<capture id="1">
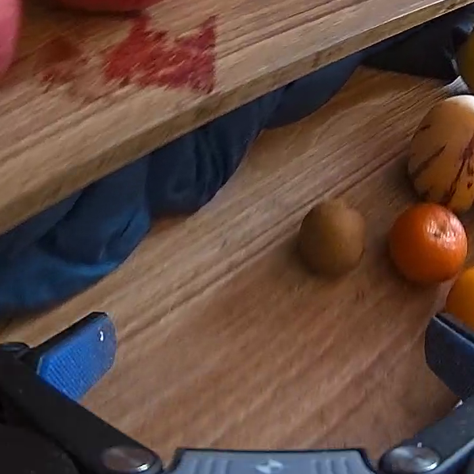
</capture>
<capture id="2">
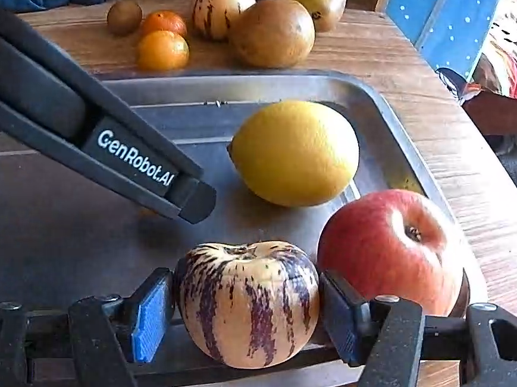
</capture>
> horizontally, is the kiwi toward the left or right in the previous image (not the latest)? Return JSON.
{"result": "right"}
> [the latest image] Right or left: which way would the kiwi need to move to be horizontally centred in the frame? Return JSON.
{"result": "right"}
